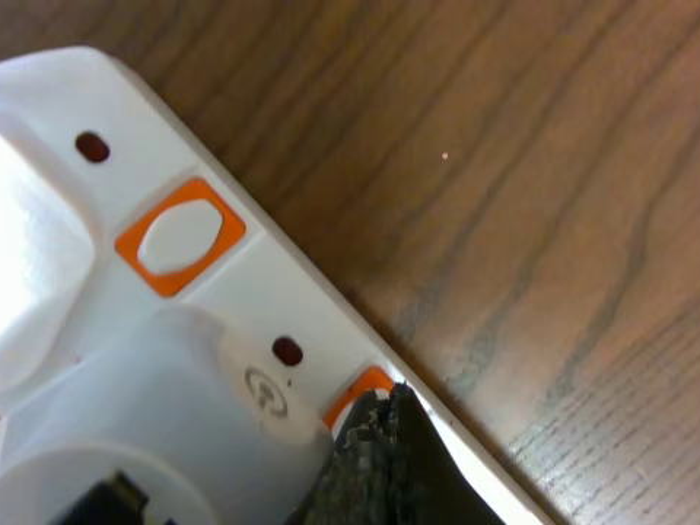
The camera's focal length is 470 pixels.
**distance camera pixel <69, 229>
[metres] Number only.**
0.090

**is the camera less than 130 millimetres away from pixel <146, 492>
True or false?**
true

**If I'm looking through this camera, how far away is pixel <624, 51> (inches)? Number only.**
4.5

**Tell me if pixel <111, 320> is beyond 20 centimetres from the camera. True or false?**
false

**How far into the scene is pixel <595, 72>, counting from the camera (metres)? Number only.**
0.115

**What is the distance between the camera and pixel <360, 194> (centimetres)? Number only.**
11.8

